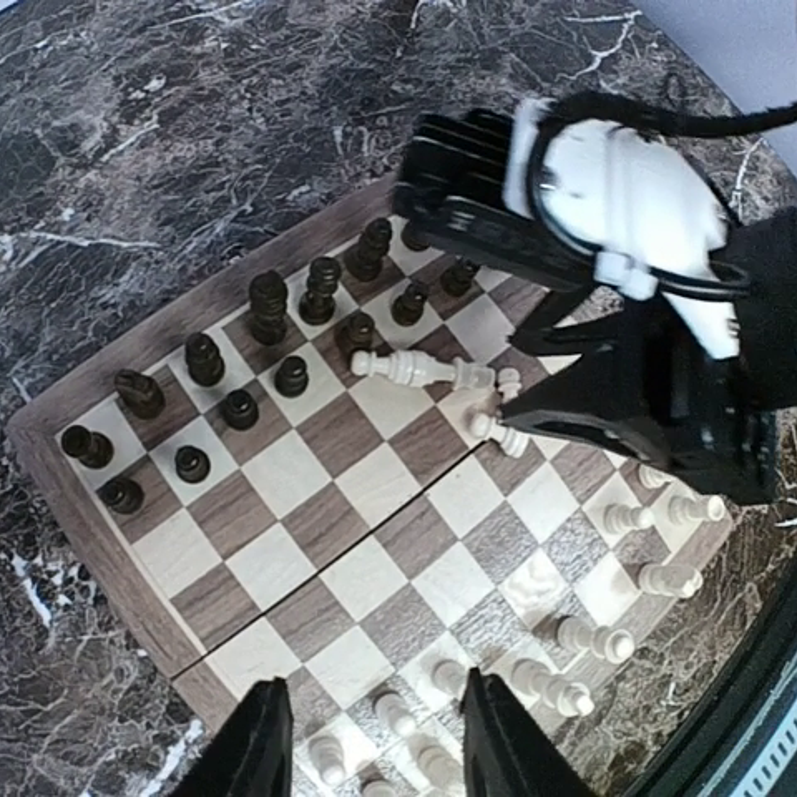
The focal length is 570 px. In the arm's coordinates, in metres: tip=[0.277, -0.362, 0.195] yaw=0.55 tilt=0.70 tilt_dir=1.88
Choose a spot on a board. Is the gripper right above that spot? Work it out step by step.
Board: pixel (357, 543)
Where the gripper would land: (307, 611)
Error right in the picture ≈ 0.023 m
Error up in the picture ≈ 0.029 m
Picture right, in the arm's axes = (cos(yaw), sin(yaw)) = (cos(0.55), sin(0.55)) = (0.853, 0.523)
Picture up, in the arm's axes = (-sin(yaw), cos(yaw)) = (-0.523, 0.853)
Move = error right · picture right + error up · picture up = 0.023 · (0.853, 0.523) + 0.029 · (-0.523, 0.853) = (0.004, 0.037) m
New position = tip + move = (0.277, -0.362) + (0.004, 0.037) = (0.281, -0.325) m
Distance to move = √(0.004² + 0.037²) = 0.037 m
Lined up (within 0.02 m)? 0.037 ≥ 0.02, so no
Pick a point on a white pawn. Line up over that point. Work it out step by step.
White pawn: pixel (613, 646)
Where the gripper would land: (307, 611)
Error right in the picture ≈ 0.125 m
Error up in the picture ≈ -0.022 m
Picture right, in the arm's axes = (cos(yaw), sin(yaw)) = (cos(0.55), sin(0.55)) = (0.853, 0.523)
Picture up, in the arm's axes = (-sin(yaw), cos(yaw)) = (-0.523, 0.853)
Move = error right · picture right + error up · picture up = 0.125 · (0.853, 0.523) + (-0.022) · (-0.523, 0.853) = (0.118, 0.047) m
New position = tip + move = (0.277, -0.362) + (0.118, 0.047) = (0.395, -0.315) m
Distance to move = √(0.118² + 0.047²) = 0.127 m
Lined up before the move (within 0.02 m)? 0.127 ≥ 0.02, so no
